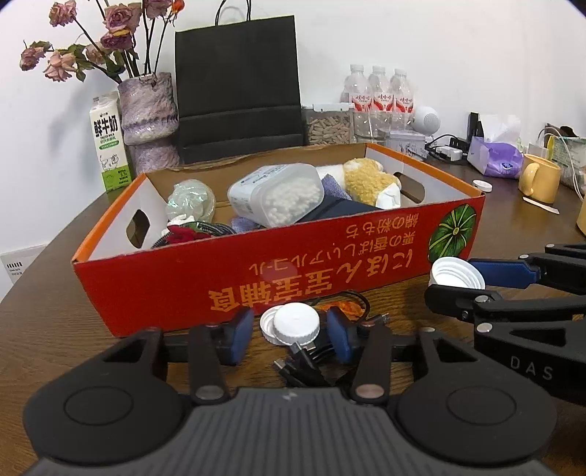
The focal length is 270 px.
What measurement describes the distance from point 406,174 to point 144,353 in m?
0.33

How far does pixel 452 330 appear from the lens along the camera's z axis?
168mm

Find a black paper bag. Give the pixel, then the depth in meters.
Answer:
[238, 92], 0.488 meters

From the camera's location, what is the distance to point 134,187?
277 mm

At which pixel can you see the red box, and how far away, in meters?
(278, 278), 0.178 meters

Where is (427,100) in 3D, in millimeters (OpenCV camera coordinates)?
(391, -414, 633)

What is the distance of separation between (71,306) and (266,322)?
208 mm

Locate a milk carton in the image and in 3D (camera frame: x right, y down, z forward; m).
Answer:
[110, 147], at (-0.418, -0.228, 0.504)

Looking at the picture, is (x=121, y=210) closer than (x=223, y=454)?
No

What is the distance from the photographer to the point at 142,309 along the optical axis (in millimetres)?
164

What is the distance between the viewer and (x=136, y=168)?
55.0 centimetres

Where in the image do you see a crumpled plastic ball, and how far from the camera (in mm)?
[190, 200], 296 mm

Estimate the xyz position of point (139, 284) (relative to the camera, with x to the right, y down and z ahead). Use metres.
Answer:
(-0.096, 0.025, 0.153)

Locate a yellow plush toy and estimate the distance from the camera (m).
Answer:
(370, 179), 0.292 m

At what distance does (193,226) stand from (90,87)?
66.1 centimetres

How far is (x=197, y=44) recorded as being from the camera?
427 millimetres

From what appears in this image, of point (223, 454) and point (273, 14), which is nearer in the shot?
point (223, 454)

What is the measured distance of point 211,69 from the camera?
1.501ft

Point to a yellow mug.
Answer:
(540, 178)

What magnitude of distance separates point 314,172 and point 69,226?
18.06 inches

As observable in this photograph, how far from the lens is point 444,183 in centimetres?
24.8

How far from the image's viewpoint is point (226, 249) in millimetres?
156
